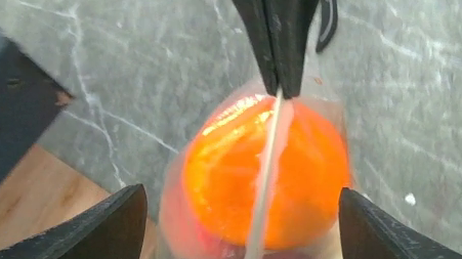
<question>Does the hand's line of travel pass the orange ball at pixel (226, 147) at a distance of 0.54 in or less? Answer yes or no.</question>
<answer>no</answer>
